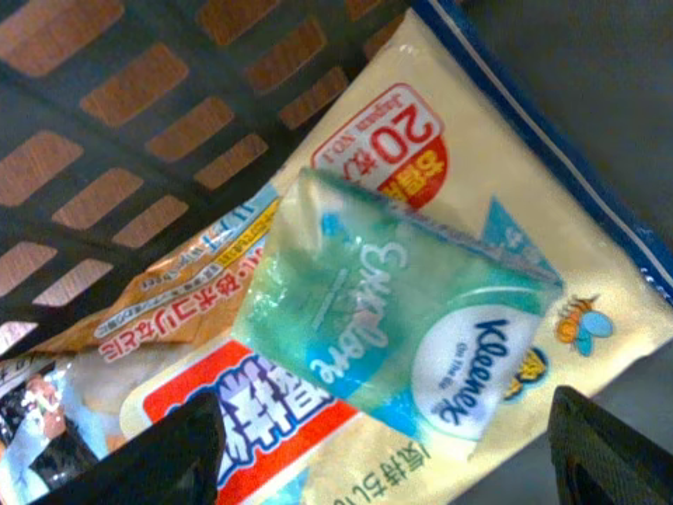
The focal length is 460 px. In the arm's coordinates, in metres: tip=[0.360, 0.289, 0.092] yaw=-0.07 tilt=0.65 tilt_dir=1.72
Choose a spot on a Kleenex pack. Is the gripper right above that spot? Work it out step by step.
Kleenex pack: at (403, 323)
Where the gripper would land: (396, 403)
Error right in the image ≈ 0.003 m
Error up in the image ≈ 0.019 m
Image right, in the arm's axes = (cos(yaw), sin(yaw)) = (cos(-0.07), sin(-0.07)) = (0.998, -0.070)
Image up, in the arm's axes = (-sin(yaw), cos(yaw)) = (0.070, 0.998)
Move = error right × image right + error up × image up = 0.003 × (0.998, -0.070) + 0.019 × (0.070, 0.998) = (0.004, 0.019) m
Goal = tip + move = (0.360, 0.289) + (0.004, 0.019) = (0.364, 0.308) m
Length of the move = √(0.004² + 0.019²) = 0.019 m
Lined up (within 0.02 m)? 0.019 < 0.02, so yes
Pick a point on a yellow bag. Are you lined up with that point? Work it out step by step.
Yellow bag: at (610, 264)
Where the gripper would land: (396, 403)
Error right in the image ≈ 0.062 m
Error up in the image ≈ 0.037 m
Image right, in the arm's axes = (cos(yaw), sin(yaw)) = (cos(-0.07), sin(-0.07)) = (0.998, -0.070)
Image up, in the arm's axes = (-sin(yaw), cos(yaw)) = (0.070, 0.998)
Move = error right × image right + error up × image up = 0.062 × (0.998, -0.070) + 0.037 × (0.070, 0.998) = (0.064, 0.033) m
Goal = tip + move = (0.360, 0.289) + (0.064, 0.033) = (0.424, 0.322) m
Length of the move = √(0.064² + 0.033²) = 0.072 m
Lined up (within 0.02 m)? 0.072 ≥ 0.02, so no
